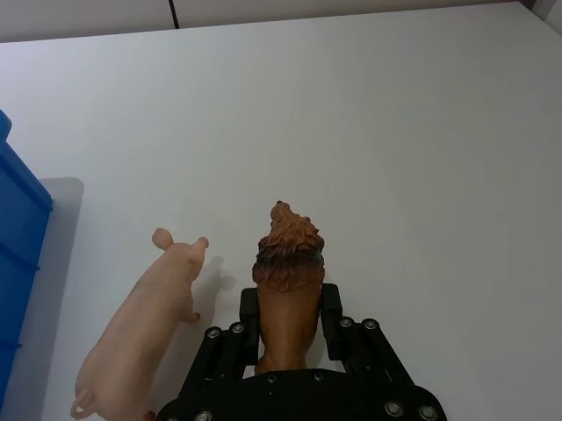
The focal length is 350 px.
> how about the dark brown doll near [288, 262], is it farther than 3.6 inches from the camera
Yes.
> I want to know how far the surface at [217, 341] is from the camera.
5.5 inches.
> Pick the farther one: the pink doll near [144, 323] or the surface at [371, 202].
The surface at [371, 202].
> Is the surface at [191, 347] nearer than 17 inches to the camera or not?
Yes.
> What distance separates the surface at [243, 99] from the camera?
12.8 inches.
